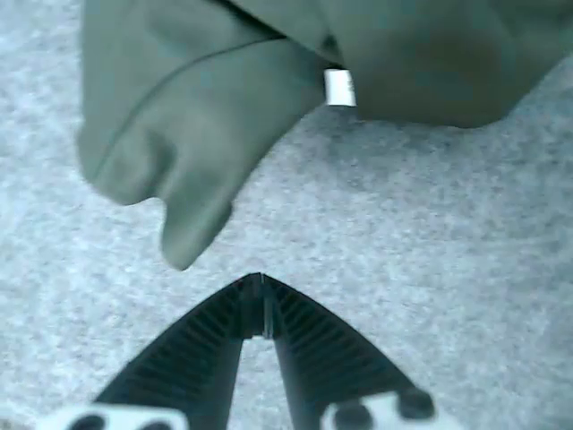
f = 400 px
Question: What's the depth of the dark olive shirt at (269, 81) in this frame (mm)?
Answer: Approximately 130 millimetres.

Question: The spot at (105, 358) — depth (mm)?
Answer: Depth: 210 millimetres.

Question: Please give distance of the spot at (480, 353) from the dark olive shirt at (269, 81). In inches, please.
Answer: Straight line: 6.6 inches.

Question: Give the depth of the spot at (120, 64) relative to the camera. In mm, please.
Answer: Maybe 130 millimetres.

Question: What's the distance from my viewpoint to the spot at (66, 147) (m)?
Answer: Close to 0.172 metres.

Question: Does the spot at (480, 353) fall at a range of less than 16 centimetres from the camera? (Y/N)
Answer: N.

